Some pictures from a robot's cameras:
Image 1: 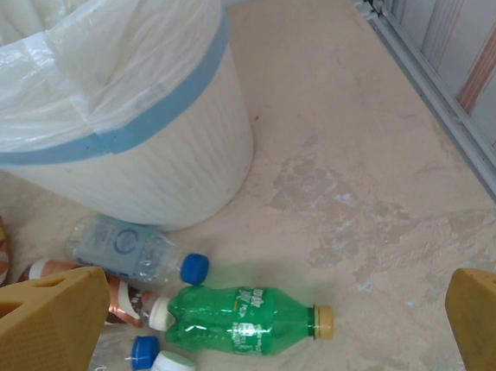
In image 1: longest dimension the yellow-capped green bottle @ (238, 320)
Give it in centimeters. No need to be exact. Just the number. 14
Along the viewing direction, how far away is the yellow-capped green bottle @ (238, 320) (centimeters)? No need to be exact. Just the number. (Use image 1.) 31
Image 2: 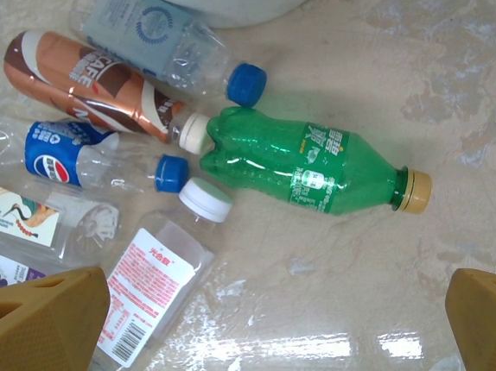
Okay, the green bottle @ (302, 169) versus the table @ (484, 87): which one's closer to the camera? green bottle
